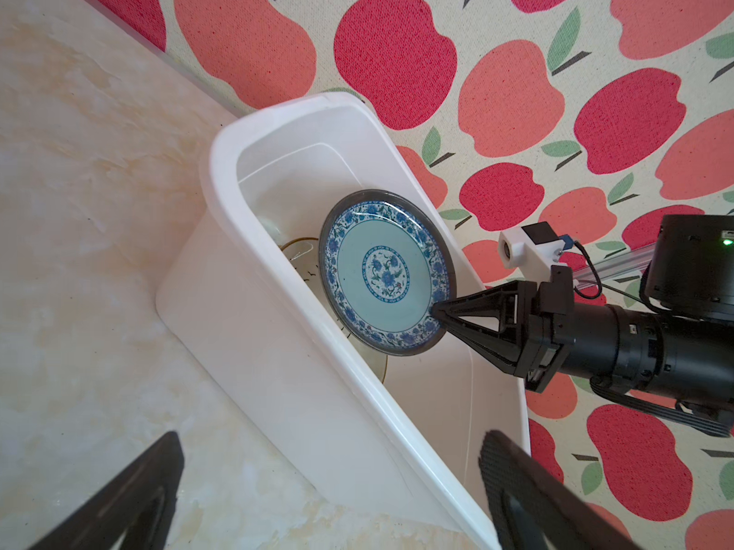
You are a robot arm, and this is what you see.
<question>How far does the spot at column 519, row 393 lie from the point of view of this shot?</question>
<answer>In camera coordinates, the spot at column 519, row 393 has a depth of 32.1 cm.</answer>
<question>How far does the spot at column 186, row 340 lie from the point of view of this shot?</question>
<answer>In camera coordinates, the spot at column 186, row 340 has a depth of 24.9 cm.</answer>
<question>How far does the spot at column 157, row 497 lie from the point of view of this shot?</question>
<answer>In camera coordinates, the spot at column 157, row 497 has a depth of 7.6 cm.</answer>
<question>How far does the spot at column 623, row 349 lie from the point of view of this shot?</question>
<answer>In camera coordinates, the spot at column 623, row 349 has a depth of 22.7 cm.</answer>
